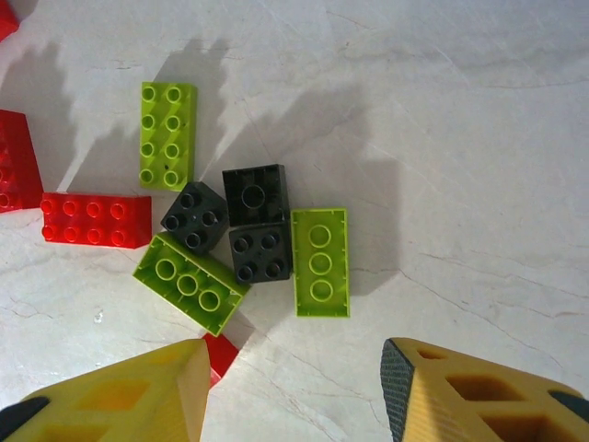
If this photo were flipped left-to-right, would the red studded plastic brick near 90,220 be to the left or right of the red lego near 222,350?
Right
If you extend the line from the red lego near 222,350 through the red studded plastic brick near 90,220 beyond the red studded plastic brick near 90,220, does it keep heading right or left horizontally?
Left
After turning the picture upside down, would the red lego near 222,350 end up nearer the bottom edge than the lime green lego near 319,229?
No
